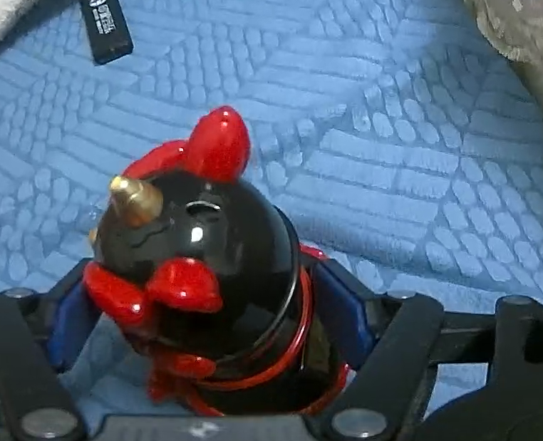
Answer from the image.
<question>What is the distance between the camera and point (496,152) in cm? A rough figure will do. Don't use digits.</question>
<answer>twenty-one centimetres</answer>
<question>i need the depth for point (35,192)
Answer in cm. A rough figure will do. Don't use digits.</question>
<answer>twenty-three centimetres</answer>
<question>Is point (162,344) out past 6 centimetres from the camera? Yes or no?</question>
<answer>yes</answer>
<question>From this vantage point, how far off is point (508,18) in cm? A rough figure will do. Don't use digits.</question>
<answer>twenty-three centimetres</answer>
<question>More than 20 centimetres between the camera and point (167,76)? Yes or no?</question>
<answer>yes</answer>
<question>For this image, is the camera closer to point (446,119) or not, when compared with point (417,373)? Yes or no?</question>
<answer>no</answer>
